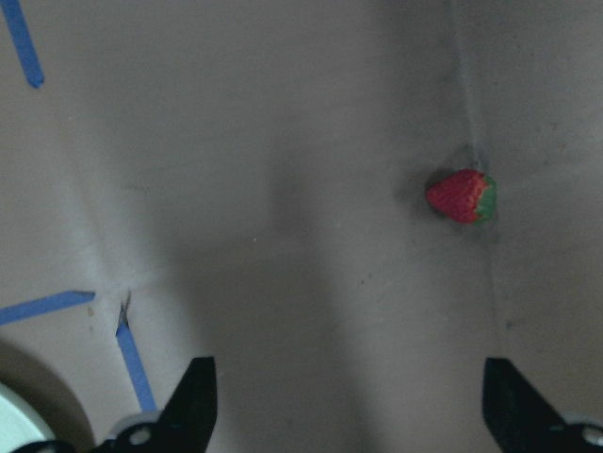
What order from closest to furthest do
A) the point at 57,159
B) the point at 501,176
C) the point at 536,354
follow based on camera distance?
1. the point at 57,159
2. the point at 501,176
3. the point at 536,354

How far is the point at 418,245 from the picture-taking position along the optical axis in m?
0.28

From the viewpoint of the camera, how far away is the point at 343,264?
274mm

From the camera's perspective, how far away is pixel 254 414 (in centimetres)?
28.5

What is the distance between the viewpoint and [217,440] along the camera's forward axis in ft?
0.94

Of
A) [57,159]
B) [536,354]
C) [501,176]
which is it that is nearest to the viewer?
[57,159]

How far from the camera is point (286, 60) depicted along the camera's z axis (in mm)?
252

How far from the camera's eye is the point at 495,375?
0.445 ft

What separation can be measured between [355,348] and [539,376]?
0.13 metres

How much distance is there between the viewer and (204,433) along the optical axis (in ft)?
0.43

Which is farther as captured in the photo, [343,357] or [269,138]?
[343,357]

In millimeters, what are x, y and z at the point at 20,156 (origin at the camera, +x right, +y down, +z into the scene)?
(-160, -40, 245)

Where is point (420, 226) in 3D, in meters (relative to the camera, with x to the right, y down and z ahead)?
(0.073, -0.001, 0.275)

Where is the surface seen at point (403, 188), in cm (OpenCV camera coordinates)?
(6.2, -2.5, 27.0)

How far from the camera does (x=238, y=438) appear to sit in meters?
0.29

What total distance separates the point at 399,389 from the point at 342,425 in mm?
45

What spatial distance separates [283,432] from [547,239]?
8.47 inches

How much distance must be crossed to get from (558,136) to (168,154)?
0.785 ft

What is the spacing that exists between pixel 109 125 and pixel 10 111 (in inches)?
2.11

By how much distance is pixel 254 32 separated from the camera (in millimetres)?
248

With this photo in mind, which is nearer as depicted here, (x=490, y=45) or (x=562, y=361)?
(x=490, y=45)

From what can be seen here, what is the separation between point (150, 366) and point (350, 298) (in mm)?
132
